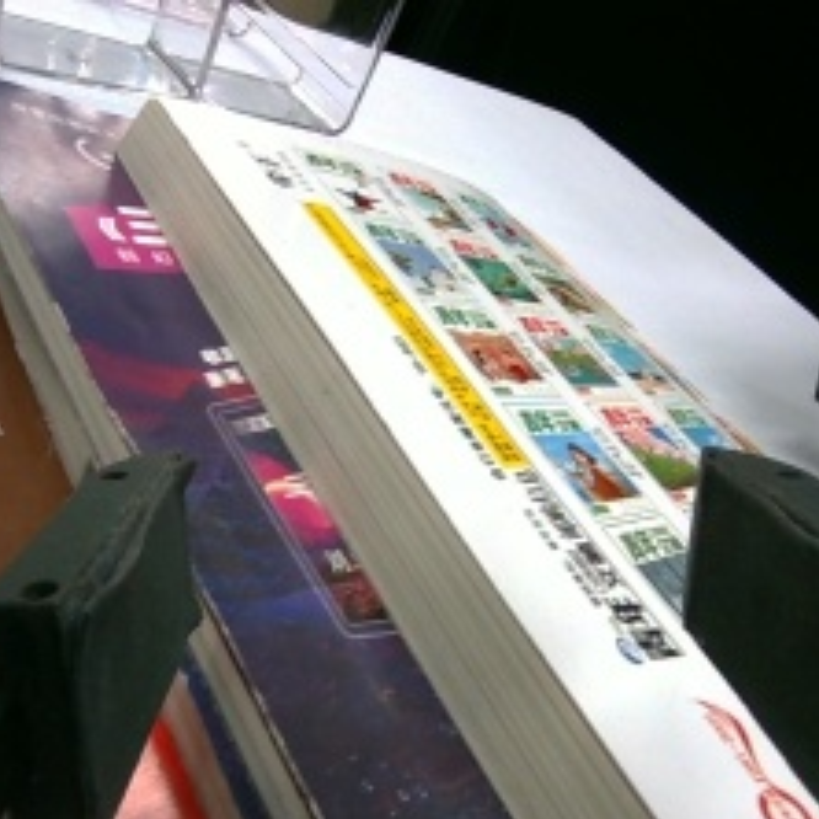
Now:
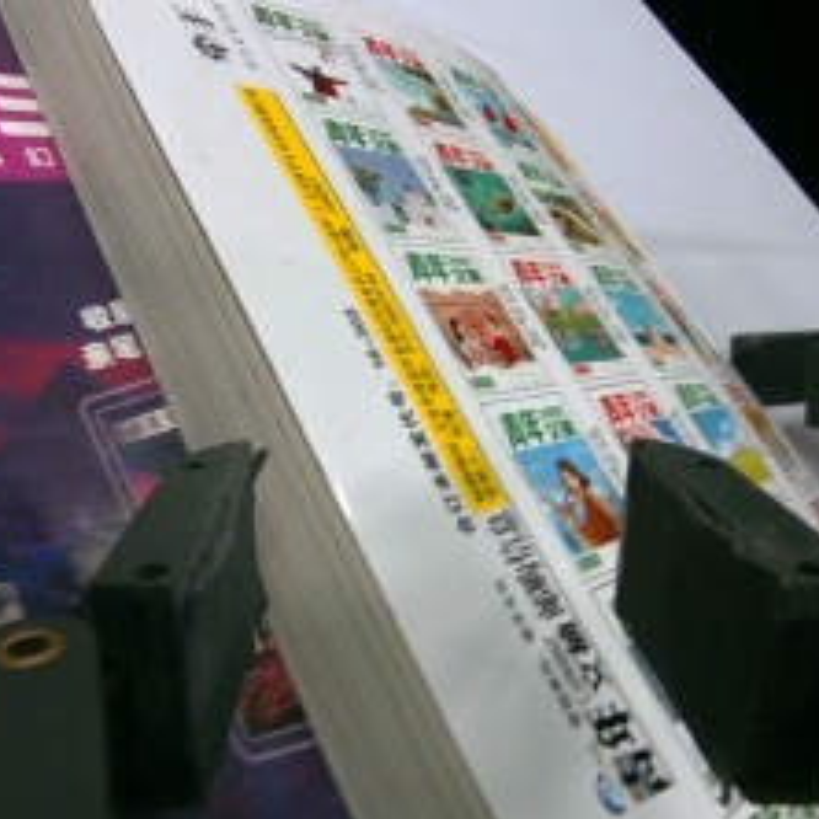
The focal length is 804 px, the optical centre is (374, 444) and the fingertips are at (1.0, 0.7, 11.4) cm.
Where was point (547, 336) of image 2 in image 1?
[552, 366]
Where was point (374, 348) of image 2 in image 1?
[417, 361]
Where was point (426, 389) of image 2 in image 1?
[459, 389]
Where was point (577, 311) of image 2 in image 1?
[576, 353]
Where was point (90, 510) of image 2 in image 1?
[221, 471]
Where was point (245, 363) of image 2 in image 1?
[325, 369]
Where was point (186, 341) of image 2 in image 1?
[278, 362]
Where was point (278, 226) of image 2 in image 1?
[340, 286]
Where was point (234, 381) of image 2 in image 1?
[317, 382]
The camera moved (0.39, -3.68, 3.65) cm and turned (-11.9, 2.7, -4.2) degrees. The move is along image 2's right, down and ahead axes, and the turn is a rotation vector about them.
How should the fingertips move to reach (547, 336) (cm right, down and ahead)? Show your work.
Match in image 1: (552, 366)
Lens distortion: small
Without the rotation = (552, 366) rotated by (11.9, -2.7, 4.2) degrees = (531, 206)
Parallax in y = 206 - 336 = -130 px
Pixels from centre = 206 - 444 = -238 px
Depth = (focal length * move down - pixels from centre * move ahead) / parallax = (804 * (-3.68) - (-238) * 3.65) / (-130) = (-2958.72 - (-868.7)) / (-130) = -2090.02 / (-130) = 16.1 cm
Right of the camera = (x - centre x) * depth / focal length = (547 - 374) * 16.1 / 804 = 3.5 cm
Down from the camera = (y - centre y) * depth / focal length = (336 - 444) * 16.1 / 804 = -2.2 cm
Offset = (right, down, depth) - fingertips = (3.5, -2.2, 16.1) - (1.0, 0.7, 11.4) = (2.5, -2.9, 4.7) cm
Between the fingers? no
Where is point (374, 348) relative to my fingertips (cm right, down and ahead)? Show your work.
Match in image 1: (417, 361)
Lens distortion: small
Without the rotation = (417, 361) rotated by (11.9, -2.7, 4.2) degrees = (393, 189)
Parallax in y = 189 - 348 = -159 px
Pixels from centre = 189 - 444 = -255 px
Depth = (focal length * move down - pixels from centre * move ahead) / parallax = (804 * (-3.68) - (-255) * 3.65) / (-159) = (-2958.72 - (-930.75)) / (-159) = -2027.97 / (-159) = 12.8 cm
Right of the camera = (x - centre x) * depth / focal length = (374 - 374) * 12.8 / 804 = 0.0 cm
Down from the camera = (y - centre y) * depth / focal length = (348 - 444) * 12.8 / 804 = -1.5 cm
Offset = (right, down, depth) - fingertips = (0.0, -1.5, 12.8) - (1.0, 0.7, 11.4) = (-1.0, -2.2, 1.4) cm
Between the fingers? no
